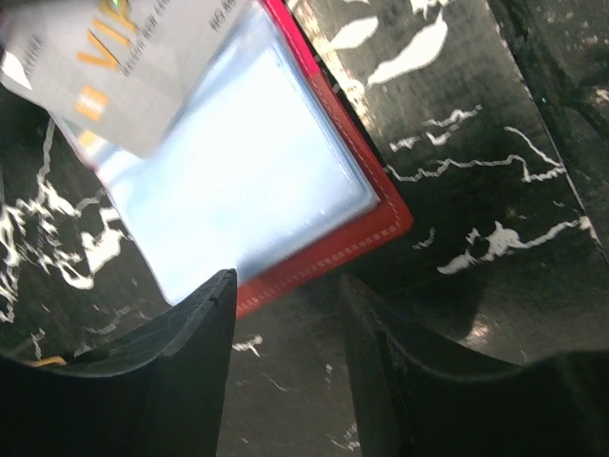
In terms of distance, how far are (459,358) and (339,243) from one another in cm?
7.5

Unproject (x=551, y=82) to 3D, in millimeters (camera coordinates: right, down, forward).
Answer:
(70, -41, 118)

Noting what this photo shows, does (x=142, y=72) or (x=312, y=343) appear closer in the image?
(x=142, y=72)

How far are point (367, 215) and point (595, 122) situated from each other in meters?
0.069

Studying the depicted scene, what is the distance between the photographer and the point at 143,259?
0.604ft

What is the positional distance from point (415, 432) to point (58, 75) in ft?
0.487

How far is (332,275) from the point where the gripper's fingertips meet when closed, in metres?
0.018

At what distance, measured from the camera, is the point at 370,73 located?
0.129 meters

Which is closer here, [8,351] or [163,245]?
[163,245]

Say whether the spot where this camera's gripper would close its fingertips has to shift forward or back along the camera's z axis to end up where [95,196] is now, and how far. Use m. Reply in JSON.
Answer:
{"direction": "forward", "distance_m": 0.034}

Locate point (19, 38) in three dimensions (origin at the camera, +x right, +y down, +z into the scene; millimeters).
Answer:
(-90, -60, 127)

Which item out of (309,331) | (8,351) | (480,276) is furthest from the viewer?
(8,351)

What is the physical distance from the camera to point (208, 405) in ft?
0.334

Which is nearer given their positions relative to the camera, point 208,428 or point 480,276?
point 208,428

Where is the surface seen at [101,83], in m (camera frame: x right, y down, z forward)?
(-0.070, -0.050, 0.139)

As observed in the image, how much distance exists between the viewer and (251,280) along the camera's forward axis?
15.9cm

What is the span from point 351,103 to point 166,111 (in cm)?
6.6

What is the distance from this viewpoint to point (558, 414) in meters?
0.034

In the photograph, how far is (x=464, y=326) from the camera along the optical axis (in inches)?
5.60

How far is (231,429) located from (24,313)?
138mm

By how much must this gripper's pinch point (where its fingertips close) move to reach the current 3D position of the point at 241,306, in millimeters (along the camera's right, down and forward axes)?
(-19, 12, 17)

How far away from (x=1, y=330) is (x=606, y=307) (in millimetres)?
301

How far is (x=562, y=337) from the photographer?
132mm

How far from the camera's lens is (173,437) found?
7.3 centimetres

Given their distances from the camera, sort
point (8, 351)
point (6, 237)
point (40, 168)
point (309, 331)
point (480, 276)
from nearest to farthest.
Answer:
point (480, 276)
point (309, 331)
point (40, 168)
point (6, 237)
point (8, 351)

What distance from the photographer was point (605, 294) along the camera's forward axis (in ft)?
0.408

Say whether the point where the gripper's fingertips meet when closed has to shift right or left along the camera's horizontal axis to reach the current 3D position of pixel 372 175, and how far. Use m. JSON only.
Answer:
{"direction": "right", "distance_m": 0.029}
